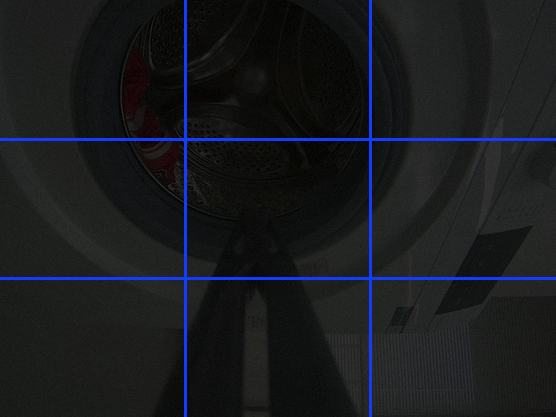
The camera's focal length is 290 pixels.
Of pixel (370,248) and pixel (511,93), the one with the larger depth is pixel (370,248).
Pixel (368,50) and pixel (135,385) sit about 51 inches from each other.
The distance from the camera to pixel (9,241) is 14 inches.
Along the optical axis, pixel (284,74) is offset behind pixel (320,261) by 8 inches.
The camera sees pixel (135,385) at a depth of 42 inches.
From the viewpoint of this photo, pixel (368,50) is 10 inches away.
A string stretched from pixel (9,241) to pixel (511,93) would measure 23 inches.
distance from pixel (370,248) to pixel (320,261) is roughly 3 inches
